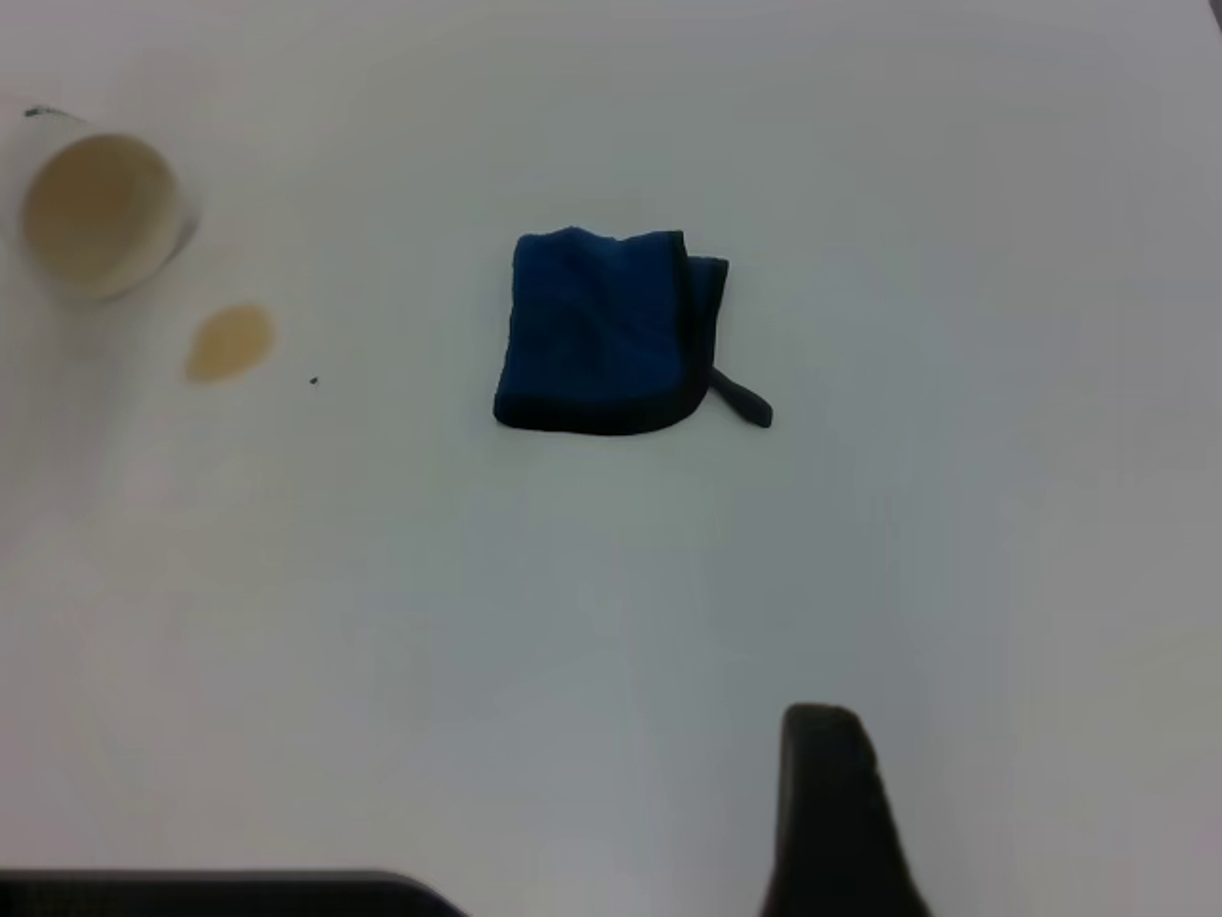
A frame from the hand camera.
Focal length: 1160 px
Question: Please state where the cup is relative to the camera as three numbers (x, y, z) in centimetres, using axes x right, y down, z forward.
Answer: (-26.9, -14.1, 62.7)

Question: Report x, y, z in centimetres for the stain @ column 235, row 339, relative to the camera, with axes x right, y down, z forward.
Answer: (-19.2, -6.8, 61.6)

Question: What is the camera-relative position of the blue rag, in centimetres, with the axes x right, y down, z forward?
Answer: (0.7, -7.4, 59.1)

